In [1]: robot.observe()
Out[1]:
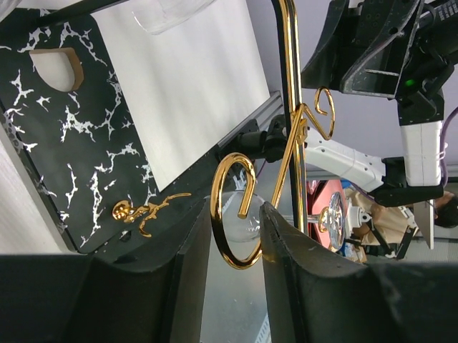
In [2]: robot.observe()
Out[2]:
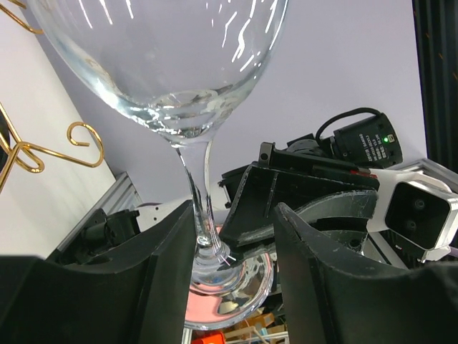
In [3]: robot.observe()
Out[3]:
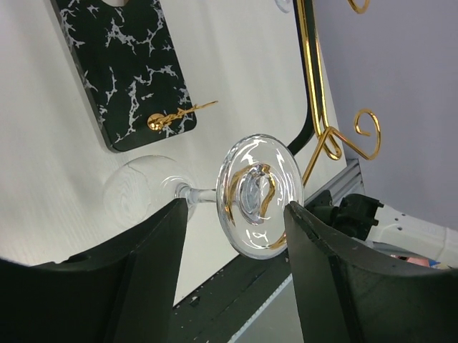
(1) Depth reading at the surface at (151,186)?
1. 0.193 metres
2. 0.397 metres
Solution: 2. 0.397 metres
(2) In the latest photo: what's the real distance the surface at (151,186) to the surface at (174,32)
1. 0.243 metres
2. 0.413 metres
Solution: 1. 0.243 metres
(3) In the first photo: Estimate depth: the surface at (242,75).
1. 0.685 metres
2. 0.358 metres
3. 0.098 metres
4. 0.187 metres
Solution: 1. 0.685 metres
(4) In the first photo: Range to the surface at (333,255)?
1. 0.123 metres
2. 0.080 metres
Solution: 2. 0.080 metres
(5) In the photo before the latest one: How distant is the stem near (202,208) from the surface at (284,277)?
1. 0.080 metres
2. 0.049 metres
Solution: 2. 0.049 metres
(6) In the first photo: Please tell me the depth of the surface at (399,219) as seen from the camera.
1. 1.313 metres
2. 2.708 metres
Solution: 1. 1.313 metres
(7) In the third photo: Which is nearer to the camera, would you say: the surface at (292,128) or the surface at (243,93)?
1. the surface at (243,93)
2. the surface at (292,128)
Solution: 1. the surface at (243,93)
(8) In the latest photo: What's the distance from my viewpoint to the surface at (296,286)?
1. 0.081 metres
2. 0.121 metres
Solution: 2. 0.121 metres
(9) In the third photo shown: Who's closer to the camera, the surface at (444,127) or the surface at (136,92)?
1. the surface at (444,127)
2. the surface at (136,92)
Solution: 2. the surface at (136,92)
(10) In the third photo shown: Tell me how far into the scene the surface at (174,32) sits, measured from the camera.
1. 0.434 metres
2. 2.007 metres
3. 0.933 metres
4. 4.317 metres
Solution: 1. 0.434 metres
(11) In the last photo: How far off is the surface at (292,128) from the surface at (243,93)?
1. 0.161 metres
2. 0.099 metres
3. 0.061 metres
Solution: 1. 0.161 metres
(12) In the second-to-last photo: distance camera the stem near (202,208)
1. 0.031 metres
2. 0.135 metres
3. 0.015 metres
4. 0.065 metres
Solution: 2. 0.135 metres
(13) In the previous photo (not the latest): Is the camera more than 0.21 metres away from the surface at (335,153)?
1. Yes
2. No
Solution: 1. Yes
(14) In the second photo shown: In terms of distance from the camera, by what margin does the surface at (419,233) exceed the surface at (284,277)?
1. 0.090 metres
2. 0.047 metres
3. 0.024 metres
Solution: 1. 0.090 metres
